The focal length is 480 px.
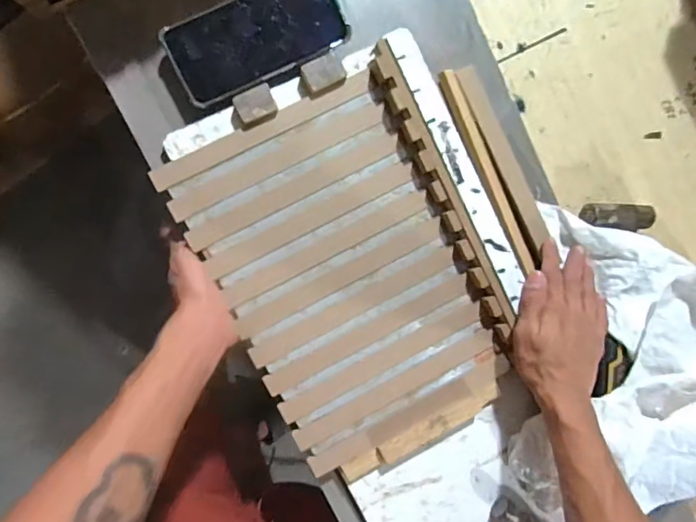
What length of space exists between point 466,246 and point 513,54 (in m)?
0.22

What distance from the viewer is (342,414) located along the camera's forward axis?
0.49m

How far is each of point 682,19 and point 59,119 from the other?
1190mm

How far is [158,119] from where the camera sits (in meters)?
0.47

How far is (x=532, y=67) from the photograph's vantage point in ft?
1.71

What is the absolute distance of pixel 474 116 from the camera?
1.655 feet

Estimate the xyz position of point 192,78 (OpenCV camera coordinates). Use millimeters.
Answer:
(-145, -171, 447)

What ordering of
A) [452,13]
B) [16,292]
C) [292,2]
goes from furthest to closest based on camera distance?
[16,292]
[452,13]
[292,2]

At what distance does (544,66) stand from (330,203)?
0.937 feet

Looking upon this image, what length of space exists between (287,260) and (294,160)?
0.322 feet

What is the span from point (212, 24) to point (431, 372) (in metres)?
0.40

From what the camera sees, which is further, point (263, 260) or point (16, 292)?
point (16, 292)

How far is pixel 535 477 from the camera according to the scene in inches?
19.82

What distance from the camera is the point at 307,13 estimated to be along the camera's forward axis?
0.45 m

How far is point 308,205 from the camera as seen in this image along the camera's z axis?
47.0cm

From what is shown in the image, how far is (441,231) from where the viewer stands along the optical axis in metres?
0.49

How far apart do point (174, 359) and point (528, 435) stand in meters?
0.36

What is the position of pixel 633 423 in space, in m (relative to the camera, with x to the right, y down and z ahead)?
(0.282, 0.160, 0.473)

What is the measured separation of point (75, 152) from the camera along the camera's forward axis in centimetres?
114.4

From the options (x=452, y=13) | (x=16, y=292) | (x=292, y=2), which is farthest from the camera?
(x=16, y=292)

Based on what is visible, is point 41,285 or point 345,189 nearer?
point 345,189

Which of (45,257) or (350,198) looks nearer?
(350,198)

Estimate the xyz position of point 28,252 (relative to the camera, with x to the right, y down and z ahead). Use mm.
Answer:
(-773, -21, 1160)
